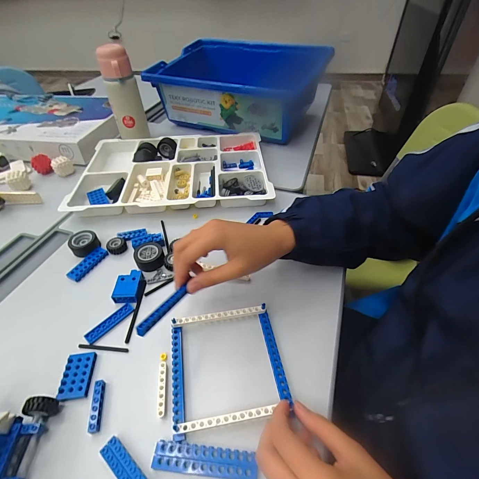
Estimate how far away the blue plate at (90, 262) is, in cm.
42.7
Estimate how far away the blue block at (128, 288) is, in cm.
38.7
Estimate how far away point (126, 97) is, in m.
0.607
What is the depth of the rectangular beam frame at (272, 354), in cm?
31.2
